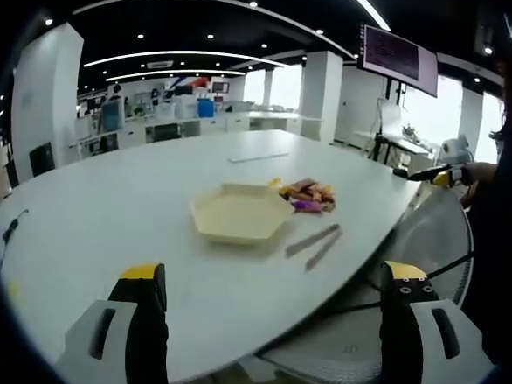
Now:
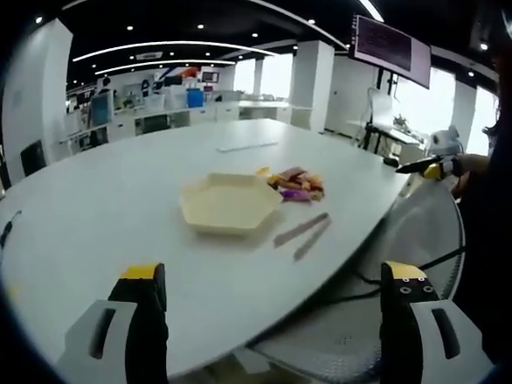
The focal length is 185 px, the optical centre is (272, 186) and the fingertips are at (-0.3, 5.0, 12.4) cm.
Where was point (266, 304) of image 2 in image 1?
[276, 313]
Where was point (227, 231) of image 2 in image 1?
[239, 241]
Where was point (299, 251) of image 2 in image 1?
[311, 261]
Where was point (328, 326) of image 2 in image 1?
[338, 335]
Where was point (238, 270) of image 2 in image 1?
[250, 279]
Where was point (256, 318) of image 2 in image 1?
[266, 327]
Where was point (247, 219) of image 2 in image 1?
[259, 229]
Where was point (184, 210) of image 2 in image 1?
[197, 219]
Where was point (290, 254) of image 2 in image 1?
[302, 264]
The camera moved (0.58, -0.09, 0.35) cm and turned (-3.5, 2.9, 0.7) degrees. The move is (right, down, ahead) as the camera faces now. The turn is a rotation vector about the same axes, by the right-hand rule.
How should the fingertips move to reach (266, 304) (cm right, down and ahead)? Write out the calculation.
In image 1: (276, 313)
Lens distortion: too large to triangulate
Estimated depth: about 20.5 cm
Right of the camera: about -0.8 cm
Down from the camera: about 15.4 cm
From the fingertips = (right, down, depth) - fingertips = (-0.8, 15.4, 20.5) - (-0.3, 5.0, 12.4) = (-0.5, 10.4, 8.1) cm
Between the fingers? no
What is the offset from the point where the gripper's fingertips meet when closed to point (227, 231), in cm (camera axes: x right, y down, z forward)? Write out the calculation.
In image 1: (239, 241)
Lens distortion: small
With the camera's turn undone = (239, 241) rotated by (3.5, -2.9, -0.7) degrees = (230, 230)
Disparity in x = 230 - 227 = 3 px, too small to triangulate
Estimated depth: about 29.4 cm
Right of the camera: about -7.5 cm
Down from the camera: about 7.5 cm
From the fingertips = (right, down, depth) - fingertips = (-7.5, 7.5, 29.4) - (-0.3, 5.0, 12.4) = (-7.2, 2.5, 17.0) cm
Between the fingers? no
